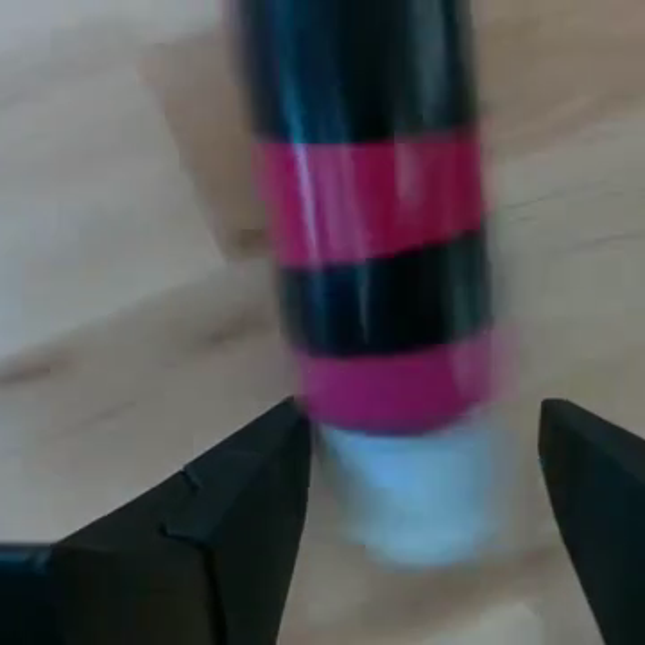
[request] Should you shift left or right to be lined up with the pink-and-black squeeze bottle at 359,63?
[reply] left
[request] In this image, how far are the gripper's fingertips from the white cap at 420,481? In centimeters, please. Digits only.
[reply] 1.1
